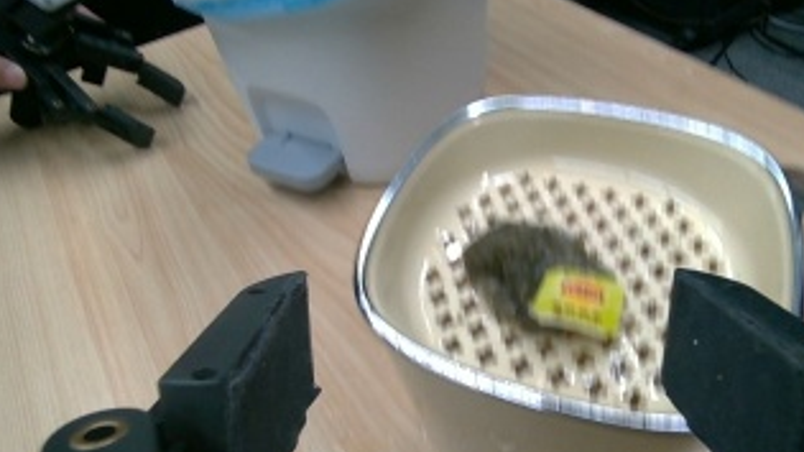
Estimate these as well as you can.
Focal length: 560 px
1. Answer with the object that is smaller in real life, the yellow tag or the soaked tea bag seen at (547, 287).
yellow tag
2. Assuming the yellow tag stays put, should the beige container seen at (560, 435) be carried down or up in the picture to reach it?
up
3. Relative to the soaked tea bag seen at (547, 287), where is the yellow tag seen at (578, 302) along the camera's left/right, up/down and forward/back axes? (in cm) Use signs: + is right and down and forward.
+0.9, +0.5, -0.9
